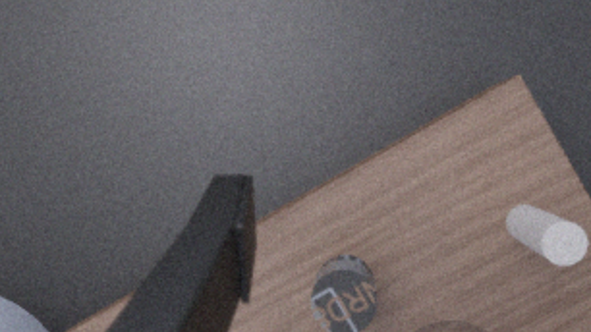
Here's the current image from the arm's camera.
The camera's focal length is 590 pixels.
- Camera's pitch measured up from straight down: 7°
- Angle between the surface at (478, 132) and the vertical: 90°
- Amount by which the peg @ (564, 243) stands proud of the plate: 3 centimetres
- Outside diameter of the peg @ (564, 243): 1 centimetre
